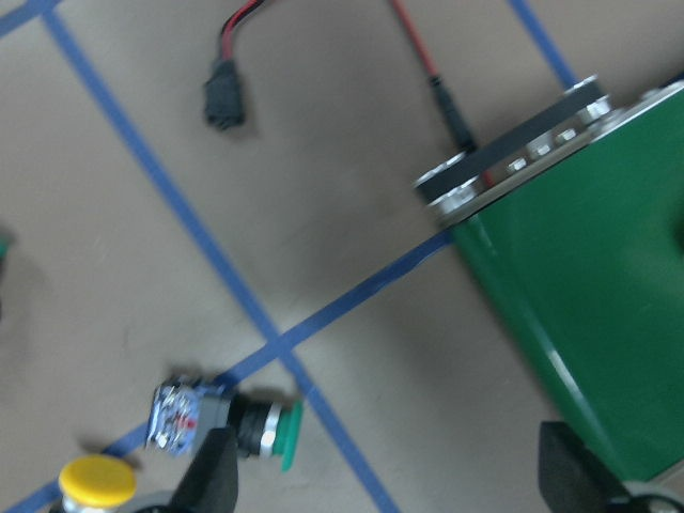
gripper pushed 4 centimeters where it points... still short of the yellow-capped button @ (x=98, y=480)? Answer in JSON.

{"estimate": true}

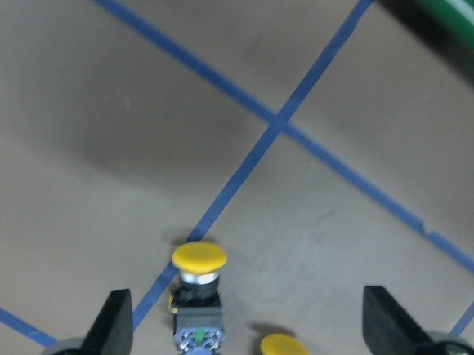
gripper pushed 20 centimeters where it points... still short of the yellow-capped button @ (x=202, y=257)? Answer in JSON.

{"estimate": false}

